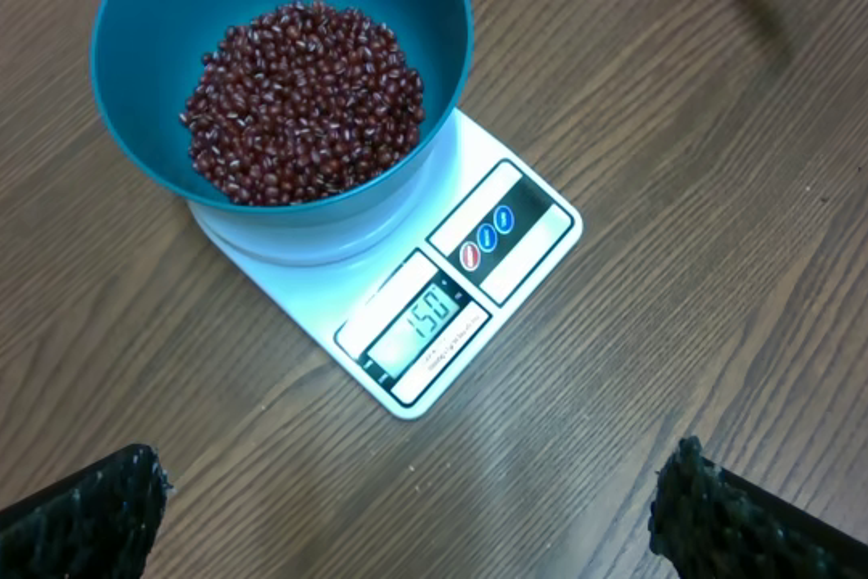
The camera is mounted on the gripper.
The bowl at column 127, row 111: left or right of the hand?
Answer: left
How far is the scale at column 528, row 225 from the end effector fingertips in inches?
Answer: roughly 8.5 inches
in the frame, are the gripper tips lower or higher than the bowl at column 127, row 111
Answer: lower
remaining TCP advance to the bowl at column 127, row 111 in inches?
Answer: roughly 7.2 inches
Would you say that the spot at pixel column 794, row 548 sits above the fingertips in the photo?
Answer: no
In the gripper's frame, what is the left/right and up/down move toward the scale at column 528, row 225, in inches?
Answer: right by 2.4 inches / down by 0.9 inches
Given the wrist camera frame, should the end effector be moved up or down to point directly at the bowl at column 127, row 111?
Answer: up
